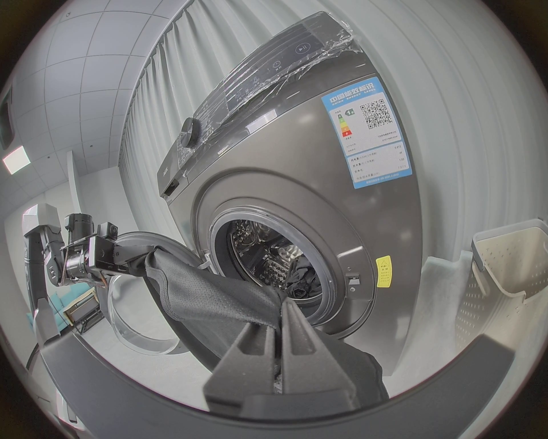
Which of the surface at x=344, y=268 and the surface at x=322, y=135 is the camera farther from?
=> It's the surface at x=344, y=268.
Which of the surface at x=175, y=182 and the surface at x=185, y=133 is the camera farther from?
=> It's the surface at x=175, y=182.
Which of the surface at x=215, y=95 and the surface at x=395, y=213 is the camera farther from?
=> It's the surface at x=215, y=95.
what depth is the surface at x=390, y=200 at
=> About 14.0 centimeters.
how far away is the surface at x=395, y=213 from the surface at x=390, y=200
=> Around 1.7 centimeters, point to point.
